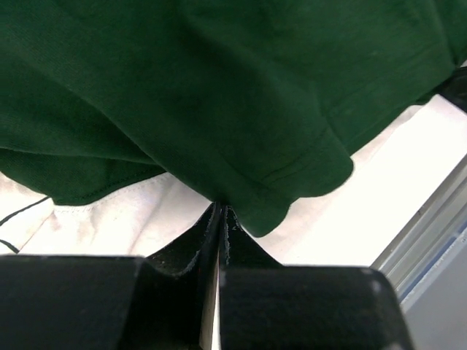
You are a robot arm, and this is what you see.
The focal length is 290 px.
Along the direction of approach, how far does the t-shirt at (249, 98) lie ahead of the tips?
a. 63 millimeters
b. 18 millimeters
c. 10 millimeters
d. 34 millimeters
d. 34 millimeters

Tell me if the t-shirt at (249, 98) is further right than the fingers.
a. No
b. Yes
b. Yes

